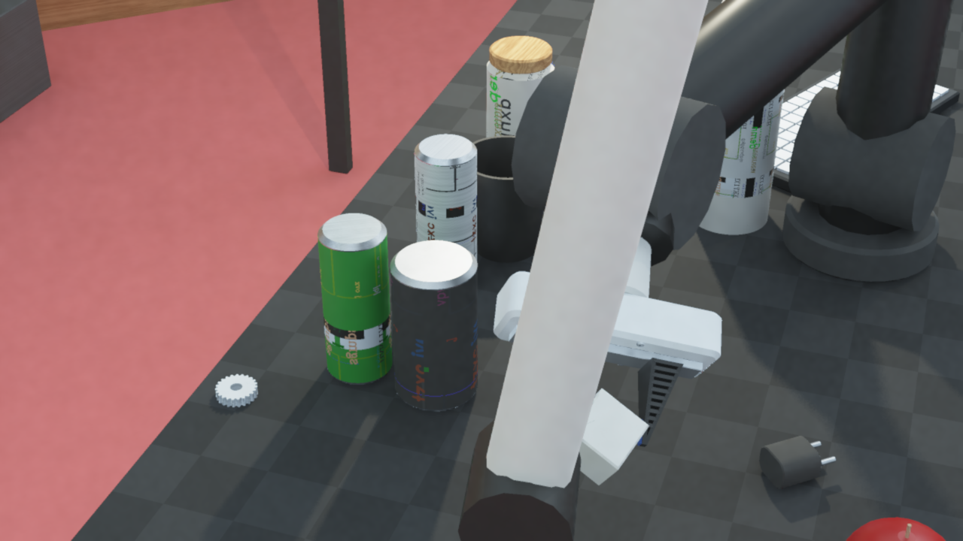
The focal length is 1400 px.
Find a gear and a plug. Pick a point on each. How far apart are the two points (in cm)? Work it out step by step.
Gear: pixel (236, 391), depth ≈ 111.0 cm
Plug: pixel (792, 461), depth ≈ 101.5 cm
Offset across the image ≈ 42.1 cm
Depth offset = 111.0 - 101.5 = 9.5 cm
Straight-line distance = √(offset across the image² + depth offset²) = √(42.1² + 9.5²) = 43.2 cm
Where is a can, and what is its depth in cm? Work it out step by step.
Location: (435, 324)
Edges: (433, 240), (433, 410)
Span in the image = 410 - 240 = 170 px
Actual span ≈ 13.3 cm
Distance = focal length × actual span / span in the image = 1400 × 13.3 / 170 = 109.5 cm
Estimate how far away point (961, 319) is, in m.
1.206
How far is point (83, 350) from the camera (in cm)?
276.1
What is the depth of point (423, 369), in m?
1.074
